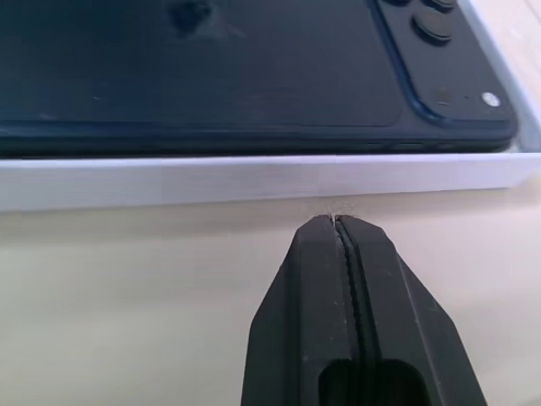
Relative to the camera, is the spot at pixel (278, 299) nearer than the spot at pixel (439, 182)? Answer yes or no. Yes
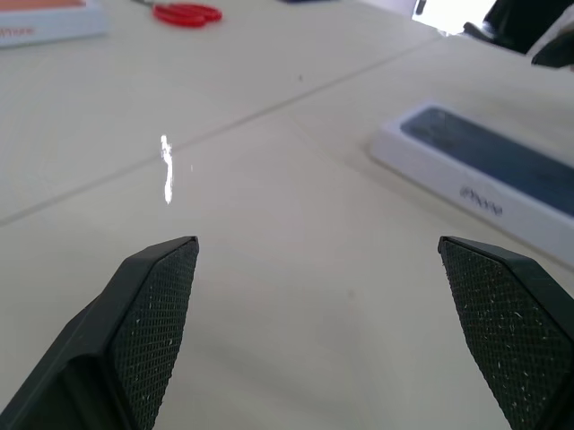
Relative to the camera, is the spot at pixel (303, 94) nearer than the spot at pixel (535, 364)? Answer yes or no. No
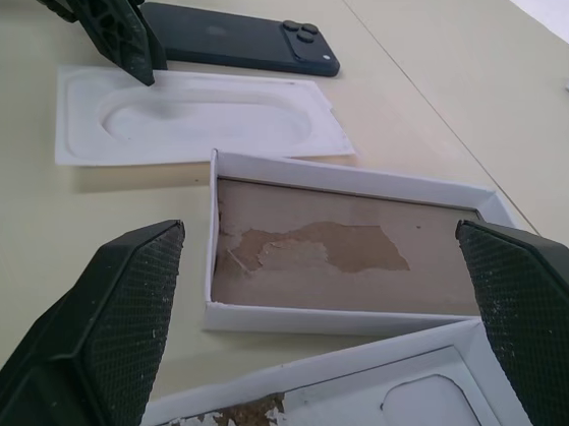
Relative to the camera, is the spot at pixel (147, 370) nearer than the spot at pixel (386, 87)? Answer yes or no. Yes
